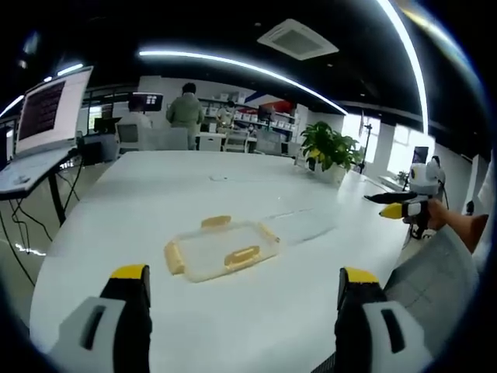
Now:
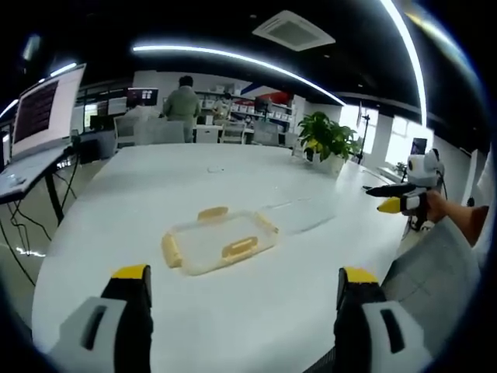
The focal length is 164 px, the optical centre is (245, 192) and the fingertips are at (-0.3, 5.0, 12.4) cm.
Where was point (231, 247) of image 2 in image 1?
[233, 255]
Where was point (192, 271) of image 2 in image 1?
[195, 278]
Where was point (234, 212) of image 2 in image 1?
[238, 222]
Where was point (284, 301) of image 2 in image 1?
[285, 309]
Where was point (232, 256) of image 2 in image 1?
[234, 264]
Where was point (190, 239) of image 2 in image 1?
[193, 247]
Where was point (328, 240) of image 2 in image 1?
[329, 250]
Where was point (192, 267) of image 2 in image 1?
[195, 274]
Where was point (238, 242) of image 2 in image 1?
[241, 250]
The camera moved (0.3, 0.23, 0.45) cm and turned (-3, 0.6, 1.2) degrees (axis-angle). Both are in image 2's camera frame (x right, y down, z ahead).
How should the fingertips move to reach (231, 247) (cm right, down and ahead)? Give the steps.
In image 1: (233, 255)
Lens distortion: small
Without the rotation = (233, 255) rotated by (3, -0.6, -1.2) degrees = (233, 246)
Disparity in x = 233 - 231 = 2 px, too small to triangulate
Depth ~ 21.9 cm
Right of the camera ~ -2.0 cm
Down from the camera ~ 7.6 cm
Offset = (right, down, depth) - fingertips = (-2.0, 7.6, 21.9) - (-0.3, 5.0, 12.4) = (-1.7, 2.6, 9.5) cm
Would the fingertips close on that exact spot? no
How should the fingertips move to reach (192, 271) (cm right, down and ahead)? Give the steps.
In image 1: (195, 278)
Lens distortion: too large to triangulate
Depth ~ 20.1 cm
Right of the camera ~ -7.3 cm
Down from the camera ~ 11.0 cm
Offset = (right, down, depth) - fingertips = (-7.3, 11.0, 20.1) - (-0.3, 5.0, 12.4) = (-7.0, 6.0, 7.7) cm
Would the fingertips close on that exact spot? no
